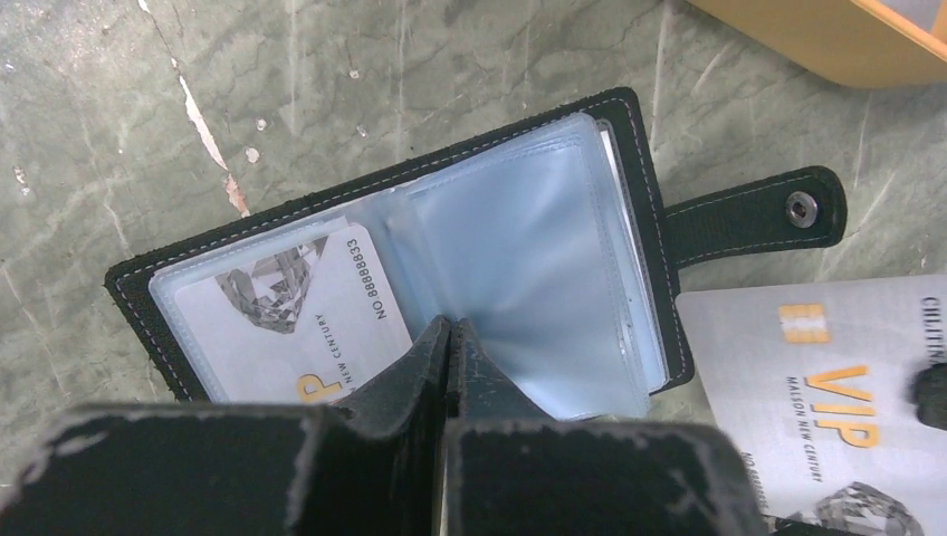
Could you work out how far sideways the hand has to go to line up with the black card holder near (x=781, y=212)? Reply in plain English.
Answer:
From here, 3.5 in right.
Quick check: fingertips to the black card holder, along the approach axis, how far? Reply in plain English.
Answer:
Approx. 0.5 in.
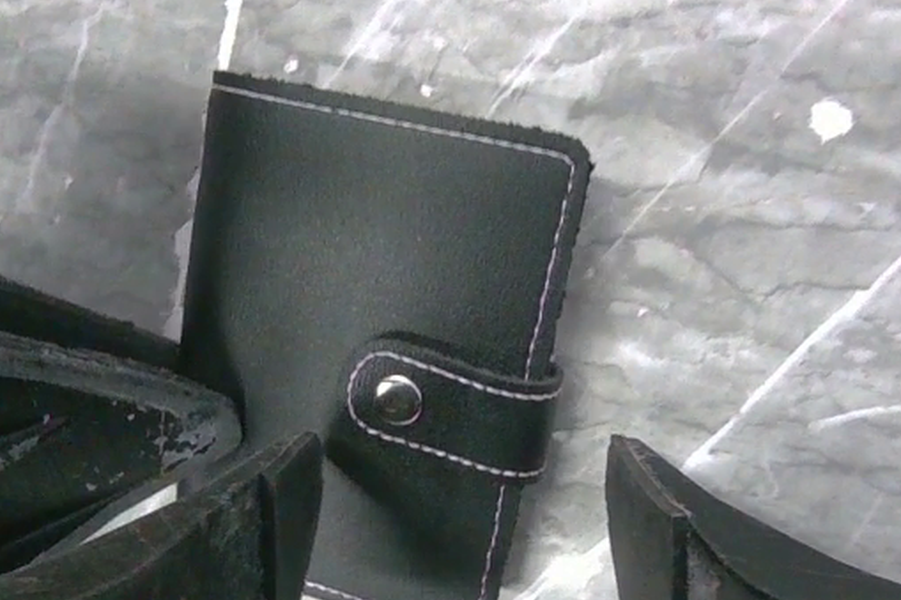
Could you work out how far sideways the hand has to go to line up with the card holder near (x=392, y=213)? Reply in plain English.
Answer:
From here, 0.5 in left.
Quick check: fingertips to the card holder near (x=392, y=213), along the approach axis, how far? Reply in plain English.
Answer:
Approx. 1.2 in.
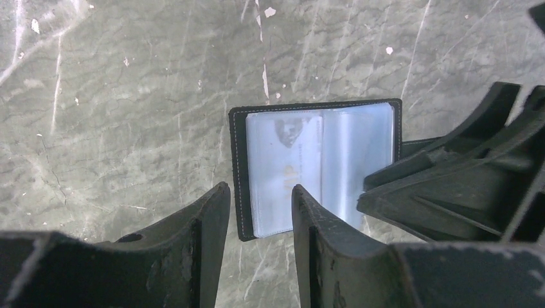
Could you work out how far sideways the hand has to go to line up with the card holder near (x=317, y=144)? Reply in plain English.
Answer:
From here, 1.6 in right.
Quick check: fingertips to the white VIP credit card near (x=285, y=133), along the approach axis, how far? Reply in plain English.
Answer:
Approx. 2.5 in.
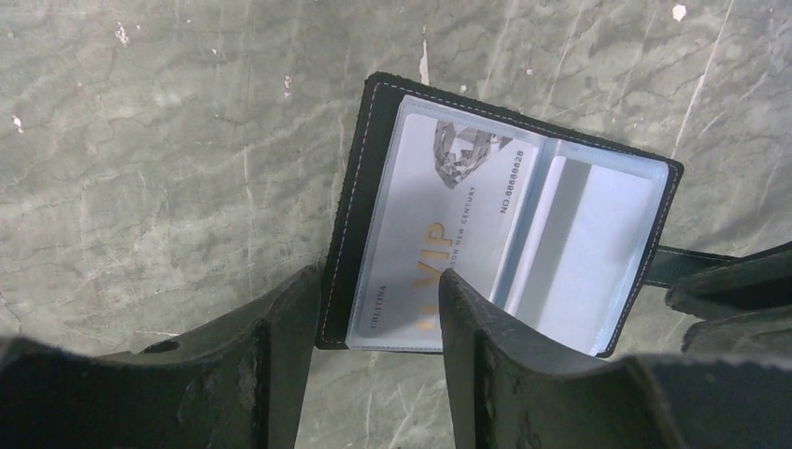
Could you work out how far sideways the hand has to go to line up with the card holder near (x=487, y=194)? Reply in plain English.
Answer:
From here, 1.6 in right.
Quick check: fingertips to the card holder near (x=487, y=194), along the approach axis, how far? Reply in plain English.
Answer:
Approx. 1.1 in.
